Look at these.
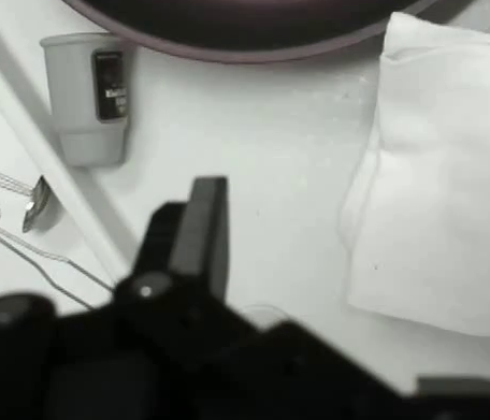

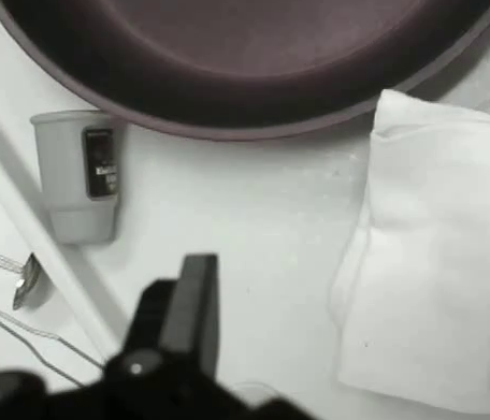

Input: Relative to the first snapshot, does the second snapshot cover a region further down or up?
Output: up
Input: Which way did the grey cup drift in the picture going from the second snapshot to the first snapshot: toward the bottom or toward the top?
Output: toward the top
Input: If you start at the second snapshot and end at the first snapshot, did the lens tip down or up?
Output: down
